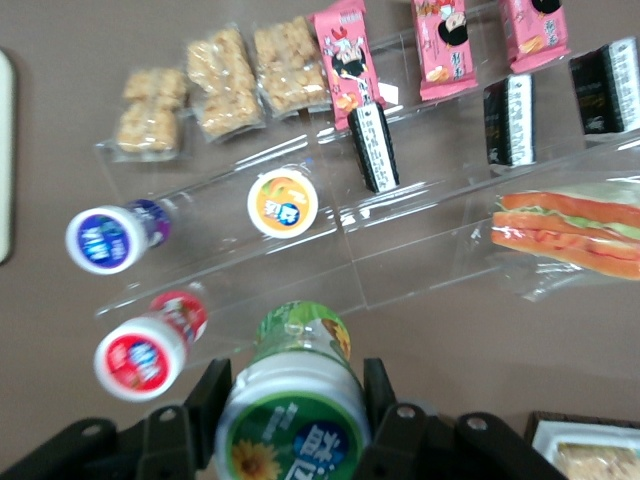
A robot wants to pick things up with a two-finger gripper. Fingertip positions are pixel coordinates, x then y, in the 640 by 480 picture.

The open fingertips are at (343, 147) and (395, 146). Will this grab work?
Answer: Yes

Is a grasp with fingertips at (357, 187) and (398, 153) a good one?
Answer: Yes

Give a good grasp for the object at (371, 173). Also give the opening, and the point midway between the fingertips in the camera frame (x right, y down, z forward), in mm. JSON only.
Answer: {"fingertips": [[342, 156], [398, 142]], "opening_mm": 52, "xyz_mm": [42, -83, 351]}

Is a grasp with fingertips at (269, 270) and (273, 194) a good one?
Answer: No

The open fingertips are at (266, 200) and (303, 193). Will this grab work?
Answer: No

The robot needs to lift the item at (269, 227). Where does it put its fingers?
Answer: [[251, 171], [318, 230]]

